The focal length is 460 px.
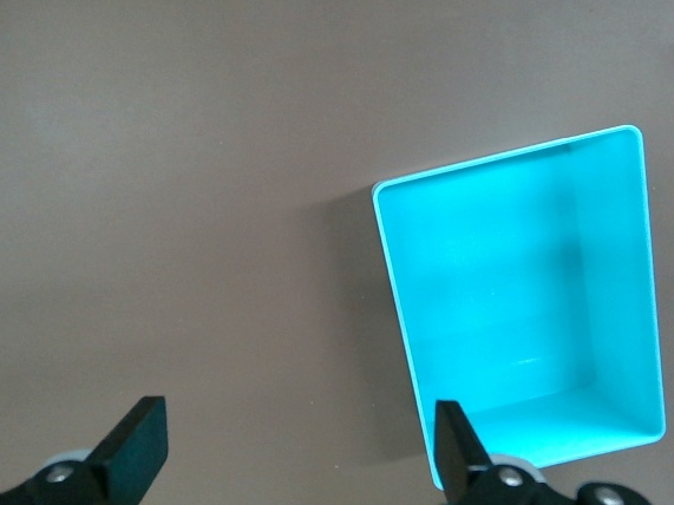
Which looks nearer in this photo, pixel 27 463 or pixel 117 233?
pixel 117 233

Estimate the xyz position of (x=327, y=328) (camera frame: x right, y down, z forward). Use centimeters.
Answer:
(-1.1, 8.8, 52.9)

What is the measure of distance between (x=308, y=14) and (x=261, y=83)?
8.3cm

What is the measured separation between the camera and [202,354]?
529 mm

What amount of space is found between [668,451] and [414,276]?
0.414 meters

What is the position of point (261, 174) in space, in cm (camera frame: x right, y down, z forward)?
(-8.1, -8.4, 48.7)

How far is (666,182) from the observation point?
511mm

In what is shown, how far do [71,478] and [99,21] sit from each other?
476 mm

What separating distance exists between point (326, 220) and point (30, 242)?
323 millimetres

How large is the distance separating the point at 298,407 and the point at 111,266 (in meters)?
0.269

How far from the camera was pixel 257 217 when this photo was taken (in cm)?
49.7

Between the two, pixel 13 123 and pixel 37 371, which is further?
pixel 37 371

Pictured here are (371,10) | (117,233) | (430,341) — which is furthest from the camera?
(430,341)

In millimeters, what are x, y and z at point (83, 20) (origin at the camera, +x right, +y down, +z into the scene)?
(-253, -231, 444)

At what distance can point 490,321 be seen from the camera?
537mm

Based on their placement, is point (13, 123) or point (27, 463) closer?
point (13, 123)

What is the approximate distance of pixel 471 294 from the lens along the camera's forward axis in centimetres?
52.8

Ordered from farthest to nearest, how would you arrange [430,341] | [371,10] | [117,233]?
[430,341]
[117,233]
[371,10]

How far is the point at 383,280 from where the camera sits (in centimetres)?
52.0

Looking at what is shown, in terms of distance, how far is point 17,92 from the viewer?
0.456 meters

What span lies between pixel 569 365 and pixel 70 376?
59.2 cm

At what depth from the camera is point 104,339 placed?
519 millimetres

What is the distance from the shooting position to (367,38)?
46.2 centimetres
